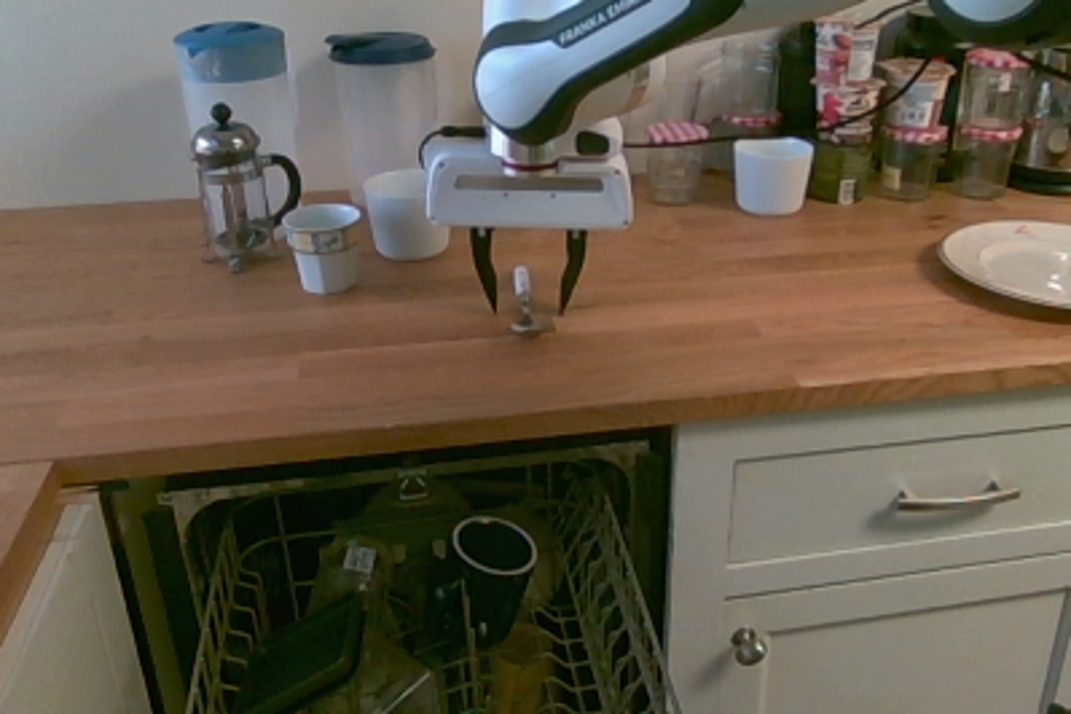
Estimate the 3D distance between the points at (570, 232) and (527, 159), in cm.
9.9
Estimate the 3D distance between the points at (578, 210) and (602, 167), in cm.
5.3
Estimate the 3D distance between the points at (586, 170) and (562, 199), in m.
0.041
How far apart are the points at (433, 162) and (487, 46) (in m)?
0.194
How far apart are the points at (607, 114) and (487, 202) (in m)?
0.188
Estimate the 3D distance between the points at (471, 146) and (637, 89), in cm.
19.6
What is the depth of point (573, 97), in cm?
82.0
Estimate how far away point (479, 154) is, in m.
1.016
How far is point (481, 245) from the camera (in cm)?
106.4
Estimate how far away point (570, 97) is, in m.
0.821
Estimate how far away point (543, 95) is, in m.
0.827
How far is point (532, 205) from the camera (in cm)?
103.6
